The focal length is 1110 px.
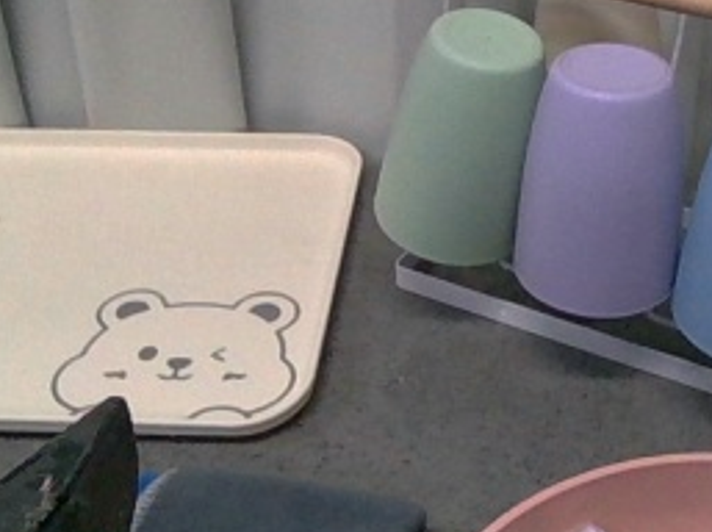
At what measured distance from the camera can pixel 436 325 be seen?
587 mm

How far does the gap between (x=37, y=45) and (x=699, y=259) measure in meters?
0.471

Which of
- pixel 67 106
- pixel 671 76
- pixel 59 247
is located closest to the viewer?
pixel 671 76

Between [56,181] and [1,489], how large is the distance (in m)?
0.656

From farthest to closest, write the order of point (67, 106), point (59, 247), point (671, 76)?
point (67, 106) > point (59, 247) > point (671, 76)

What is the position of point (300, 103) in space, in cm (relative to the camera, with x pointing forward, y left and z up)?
(73.6, 3.6, 10.8)

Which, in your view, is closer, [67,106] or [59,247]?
[59,247]

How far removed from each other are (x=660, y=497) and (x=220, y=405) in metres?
0.245

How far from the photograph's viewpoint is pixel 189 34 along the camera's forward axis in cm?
69.8

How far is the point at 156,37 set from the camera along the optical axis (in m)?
0.699

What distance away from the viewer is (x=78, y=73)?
73.1cm

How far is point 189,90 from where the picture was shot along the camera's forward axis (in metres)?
0.727

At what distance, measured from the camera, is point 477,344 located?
1.874 ft

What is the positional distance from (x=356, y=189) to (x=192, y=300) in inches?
5.65

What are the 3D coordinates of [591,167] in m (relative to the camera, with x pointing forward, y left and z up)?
(0.457, -0.100, 0.042)

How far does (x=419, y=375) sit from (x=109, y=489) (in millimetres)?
461

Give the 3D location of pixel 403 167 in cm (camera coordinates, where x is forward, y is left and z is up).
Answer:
(52.7, -2.3, 4.7)

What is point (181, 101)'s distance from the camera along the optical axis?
2.401 ft

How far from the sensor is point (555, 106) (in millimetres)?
460

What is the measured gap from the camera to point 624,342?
1.764ft

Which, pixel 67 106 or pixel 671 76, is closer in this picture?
pixel 671 76

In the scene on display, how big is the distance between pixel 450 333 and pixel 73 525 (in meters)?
0.495
